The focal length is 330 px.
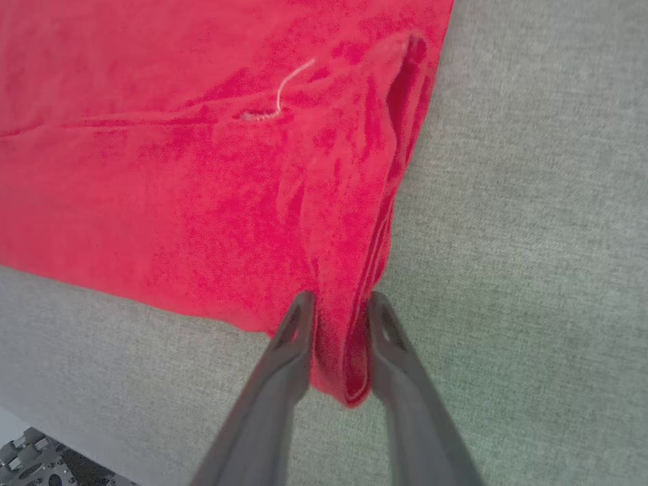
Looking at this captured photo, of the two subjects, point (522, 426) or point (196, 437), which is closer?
point (522, 426)

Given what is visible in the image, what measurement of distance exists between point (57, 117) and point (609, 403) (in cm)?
28.0

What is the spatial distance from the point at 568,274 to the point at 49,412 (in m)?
0.266

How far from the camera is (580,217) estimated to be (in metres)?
0.116

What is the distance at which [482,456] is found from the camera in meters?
0.116

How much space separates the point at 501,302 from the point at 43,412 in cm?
24.7

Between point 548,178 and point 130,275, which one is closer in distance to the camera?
point 548,178

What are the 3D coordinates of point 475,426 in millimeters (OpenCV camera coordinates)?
(57, 70, 118)

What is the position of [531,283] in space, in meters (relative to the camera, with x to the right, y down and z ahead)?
(0.076, 0.015, 0.118)

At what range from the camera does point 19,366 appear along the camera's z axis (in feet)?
0.621

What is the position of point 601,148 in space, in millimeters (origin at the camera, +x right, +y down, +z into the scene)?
(101, -35, 118)

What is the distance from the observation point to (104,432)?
168 millimetres

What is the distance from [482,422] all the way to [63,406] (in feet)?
0.703

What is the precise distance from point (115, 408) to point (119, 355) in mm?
28

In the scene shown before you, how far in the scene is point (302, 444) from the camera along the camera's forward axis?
0.449 feet

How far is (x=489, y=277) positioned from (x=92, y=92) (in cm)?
20.7

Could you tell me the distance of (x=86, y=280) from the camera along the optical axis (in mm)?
169

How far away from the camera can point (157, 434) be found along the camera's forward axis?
15.8cm

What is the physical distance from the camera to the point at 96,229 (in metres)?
0.165

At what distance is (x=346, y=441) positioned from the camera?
0.432 feet
